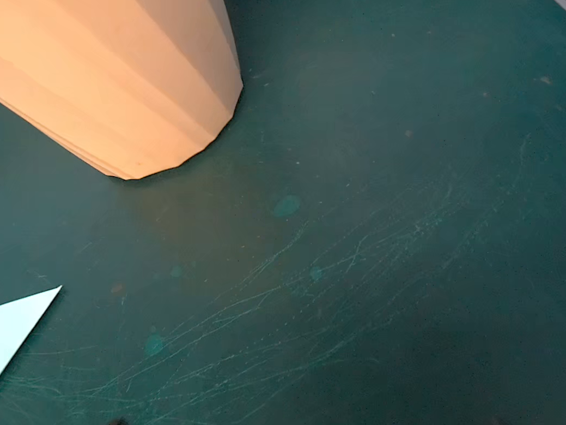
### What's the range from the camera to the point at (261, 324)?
8.5 inches.

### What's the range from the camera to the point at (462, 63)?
11.3 inches.

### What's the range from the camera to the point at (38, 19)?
7.5 inches.

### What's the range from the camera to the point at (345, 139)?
11.0 inches.

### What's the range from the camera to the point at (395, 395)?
6.8 inches.

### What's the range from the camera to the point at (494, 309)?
7.1 inches.

